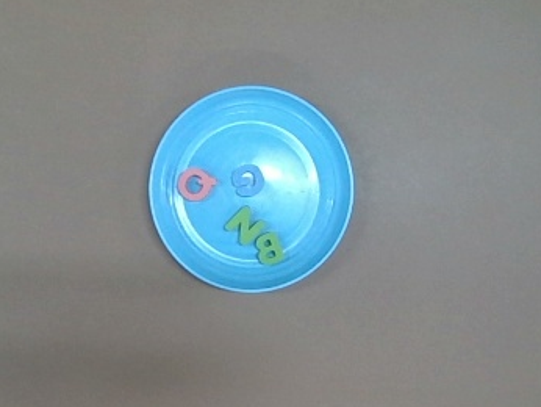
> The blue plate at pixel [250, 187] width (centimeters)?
It measures about 20 cm.
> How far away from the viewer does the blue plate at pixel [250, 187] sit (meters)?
Close to 0.60 m.
